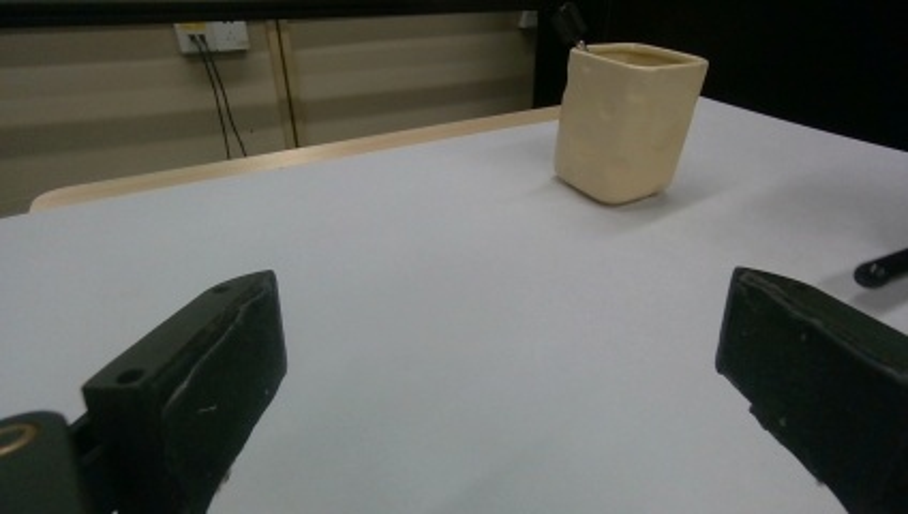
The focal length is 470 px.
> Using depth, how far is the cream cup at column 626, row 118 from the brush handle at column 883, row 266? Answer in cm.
That's roughly 17.9 cm.
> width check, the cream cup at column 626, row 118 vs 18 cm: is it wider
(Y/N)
N.
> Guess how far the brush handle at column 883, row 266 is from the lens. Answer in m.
Depth: 0.277 m.
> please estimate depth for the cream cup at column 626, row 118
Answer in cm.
It's about 33.3 cm away.
